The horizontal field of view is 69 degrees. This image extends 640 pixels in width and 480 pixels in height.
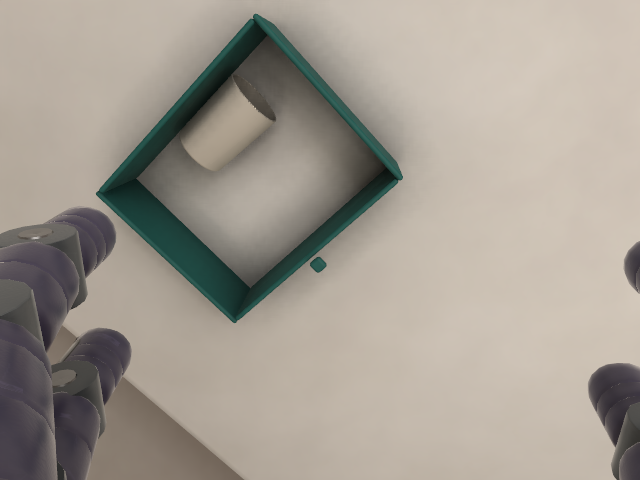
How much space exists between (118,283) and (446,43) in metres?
0.337

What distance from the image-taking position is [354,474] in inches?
18.38

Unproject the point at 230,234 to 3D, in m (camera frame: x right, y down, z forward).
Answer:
(-0.076, -0.005, 0.392)

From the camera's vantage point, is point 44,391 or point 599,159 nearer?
point 44,391

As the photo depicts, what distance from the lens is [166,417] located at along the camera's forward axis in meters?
0.633

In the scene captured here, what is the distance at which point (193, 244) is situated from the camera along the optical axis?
1.256ft

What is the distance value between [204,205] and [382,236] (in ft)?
0.493

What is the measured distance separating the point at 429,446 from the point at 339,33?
37.8 cm

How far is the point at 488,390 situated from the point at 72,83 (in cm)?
43.7

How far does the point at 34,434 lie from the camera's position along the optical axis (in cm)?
6.0

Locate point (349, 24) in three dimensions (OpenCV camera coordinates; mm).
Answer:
(21, -154, 331)

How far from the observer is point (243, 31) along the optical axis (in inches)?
11.30

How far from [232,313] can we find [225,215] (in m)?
0.083

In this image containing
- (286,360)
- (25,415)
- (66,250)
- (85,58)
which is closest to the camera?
(25,415)

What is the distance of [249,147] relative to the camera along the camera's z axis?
1.201 ft

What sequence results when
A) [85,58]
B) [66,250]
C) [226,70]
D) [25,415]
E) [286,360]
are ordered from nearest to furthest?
[25,415], [66,250], [226,70], [85,58], [286,360]

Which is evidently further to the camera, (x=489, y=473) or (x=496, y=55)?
(x=489, y=473)

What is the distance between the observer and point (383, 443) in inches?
17.75

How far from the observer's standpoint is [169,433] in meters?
0.620

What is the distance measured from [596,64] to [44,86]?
0.414 meters

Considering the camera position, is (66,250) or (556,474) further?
(556,474)

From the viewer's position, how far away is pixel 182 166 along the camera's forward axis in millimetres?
376

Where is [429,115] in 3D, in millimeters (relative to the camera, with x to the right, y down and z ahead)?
(82, -93, 346)
